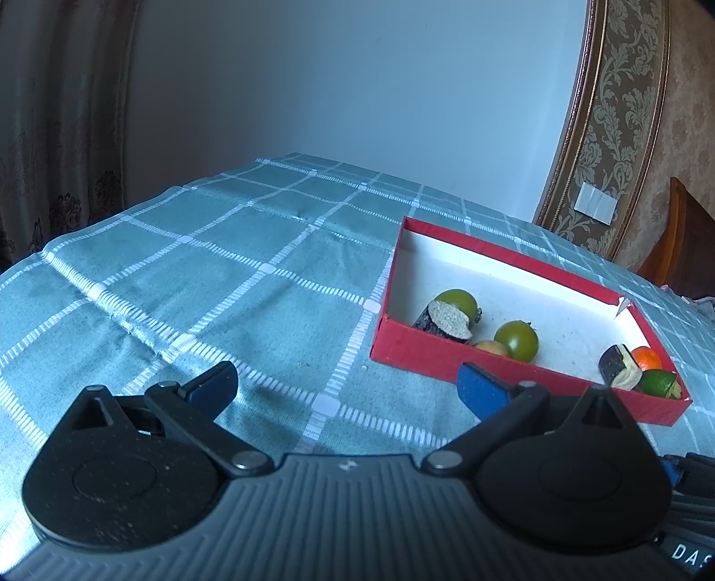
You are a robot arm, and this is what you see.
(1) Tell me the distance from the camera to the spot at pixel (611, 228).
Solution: 81.5 cm
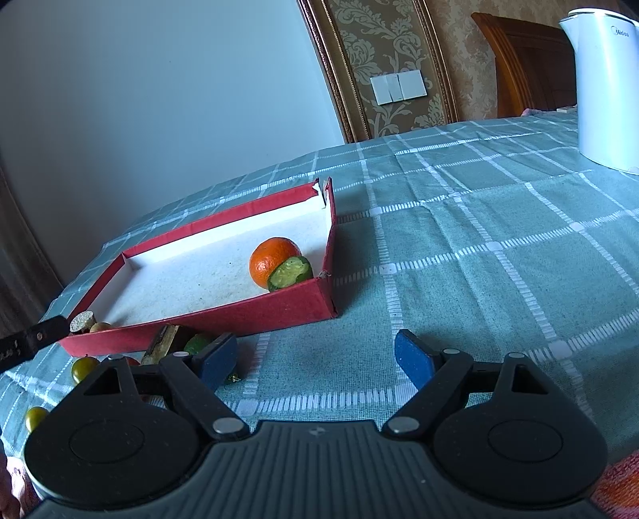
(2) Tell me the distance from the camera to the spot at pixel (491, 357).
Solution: 13.2 cm
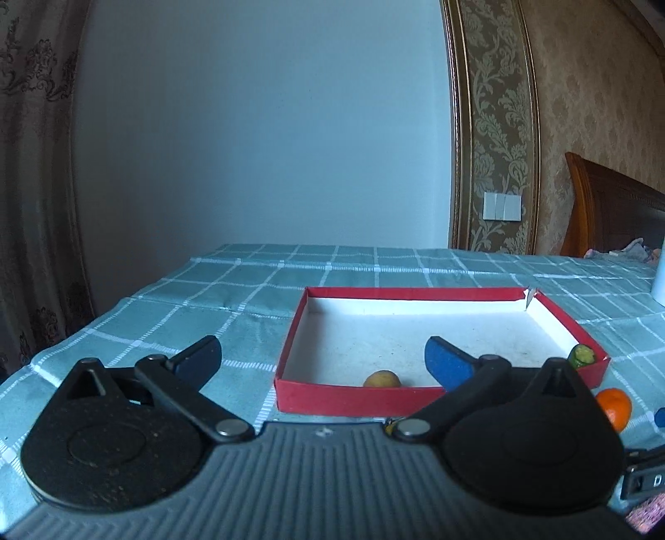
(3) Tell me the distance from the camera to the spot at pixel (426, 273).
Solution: 54.6 cm
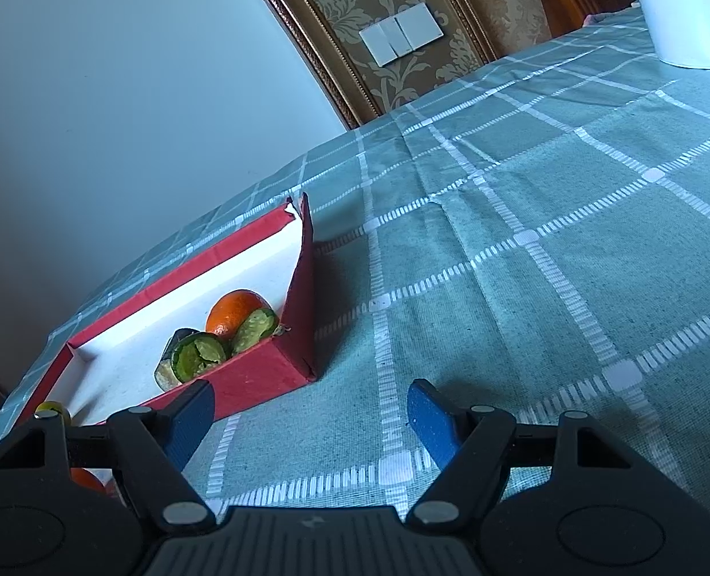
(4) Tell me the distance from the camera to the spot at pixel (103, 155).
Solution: 80.4 cm
